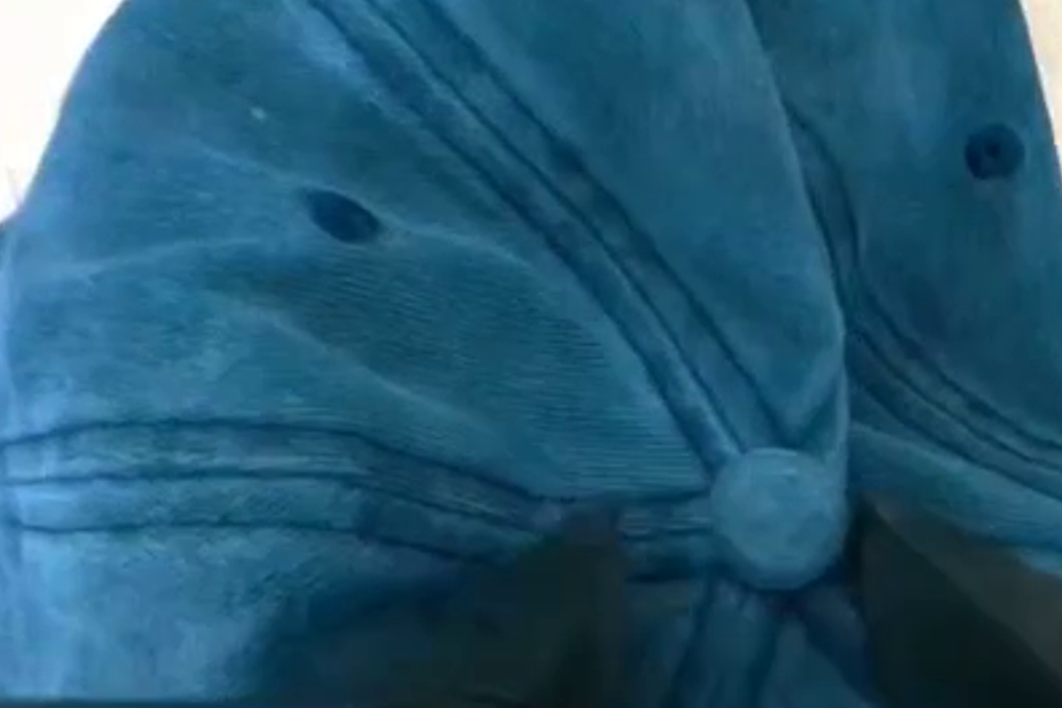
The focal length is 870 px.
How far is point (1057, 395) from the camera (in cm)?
12.1
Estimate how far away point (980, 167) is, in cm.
12.8
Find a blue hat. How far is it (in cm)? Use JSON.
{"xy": [543, 218], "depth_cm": 10.9}
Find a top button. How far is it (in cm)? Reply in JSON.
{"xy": [781, 502], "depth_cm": 10.4}
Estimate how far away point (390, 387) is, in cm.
10.2
